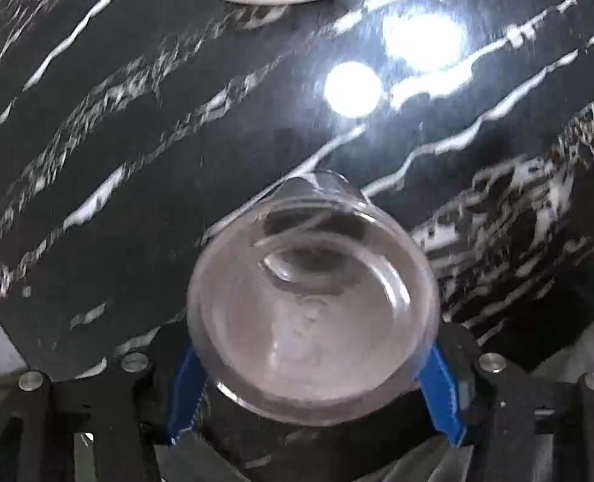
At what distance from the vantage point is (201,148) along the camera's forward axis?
0.194 meters

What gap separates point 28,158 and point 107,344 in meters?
0.136

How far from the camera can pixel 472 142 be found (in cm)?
18.6

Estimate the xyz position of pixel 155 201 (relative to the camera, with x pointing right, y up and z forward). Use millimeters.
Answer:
(-81, 21, 202)

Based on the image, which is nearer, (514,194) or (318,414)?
(318,414)

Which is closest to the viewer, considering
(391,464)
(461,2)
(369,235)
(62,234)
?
(369,235)

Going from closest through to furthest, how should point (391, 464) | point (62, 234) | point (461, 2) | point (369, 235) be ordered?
1. point (369, 235)
2. point (461, 2)
3. point (62, 234)
4. point (391, 464)

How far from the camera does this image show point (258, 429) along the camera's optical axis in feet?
0.782

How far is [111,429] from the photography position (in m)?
0.063

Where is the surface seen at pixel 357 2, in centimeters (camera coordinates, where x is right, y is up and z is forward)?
(3.2, 12.7, 17.0)

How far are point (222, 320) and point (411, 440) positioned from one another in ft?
0.726

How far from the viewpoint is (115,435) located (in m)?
0.061

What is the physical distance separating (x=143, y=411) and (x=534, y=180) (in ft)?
0.725

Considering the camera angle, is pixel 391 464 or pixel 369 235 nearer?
pixel 369 235

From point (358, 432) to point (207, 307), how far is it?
0.660 ft

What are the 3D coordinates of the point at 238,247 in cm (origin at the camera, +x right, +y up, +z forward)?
(-1.3, -0.2, 8.4)

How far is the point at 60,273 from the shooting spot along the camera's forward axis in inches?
8.59

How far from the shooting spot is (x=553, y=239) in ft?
0.645

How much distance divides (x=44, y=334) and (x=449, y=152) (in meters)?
0.305

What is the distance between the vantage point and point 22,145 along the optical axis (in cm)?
19.9

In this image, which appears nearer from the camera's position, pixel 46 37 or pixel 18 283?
pixel 46 37

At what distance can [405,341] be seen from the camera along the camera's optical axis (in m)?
0.085

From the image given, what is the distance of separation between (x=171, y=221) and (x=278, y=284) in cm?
13.7
